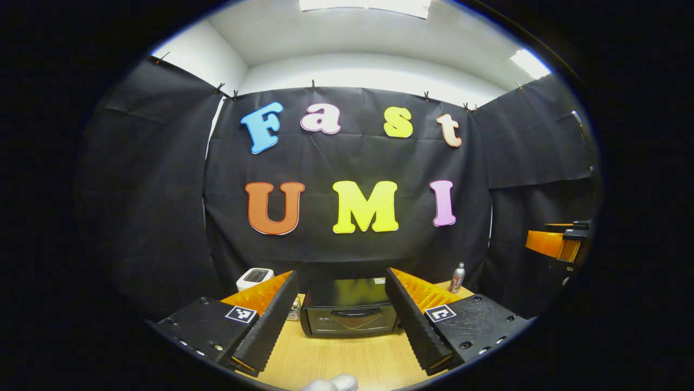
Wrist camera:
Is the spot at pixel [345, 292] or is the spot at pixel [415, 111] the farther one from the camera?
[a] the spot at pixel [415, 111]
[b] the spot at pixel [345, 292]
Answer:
[a] the spot at pixel [415, 111]
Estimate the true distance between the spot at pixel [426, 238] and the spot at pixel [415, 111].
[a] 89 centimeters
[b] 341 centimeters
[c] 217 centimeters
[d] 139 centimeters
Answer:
[a] 89 centimeters
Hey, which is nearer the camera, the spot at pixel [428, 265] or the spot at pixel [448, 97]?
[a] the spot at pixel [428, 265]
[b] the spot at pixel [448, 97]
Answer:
[a] the spot at pixel [428, 265]
